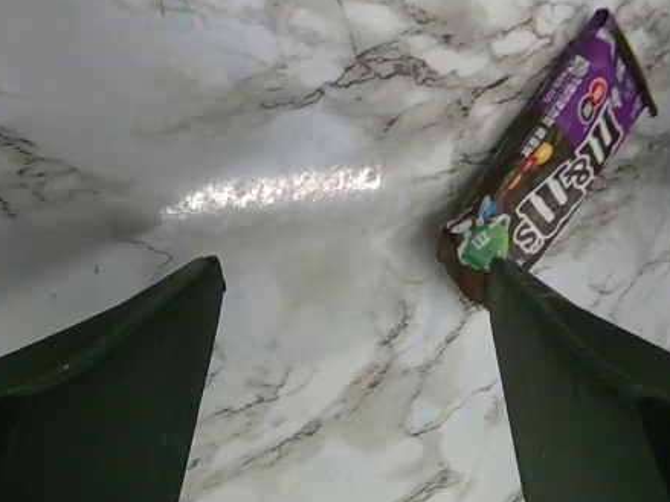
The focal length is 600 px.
The purple packet: left or right of the hand? Reply in plain English.
Going by the photo, right.
how far do I still have to push forward to be even with the purple packet
Measure in m. Reply in plain English.
0.091 meters in the pointing direction.
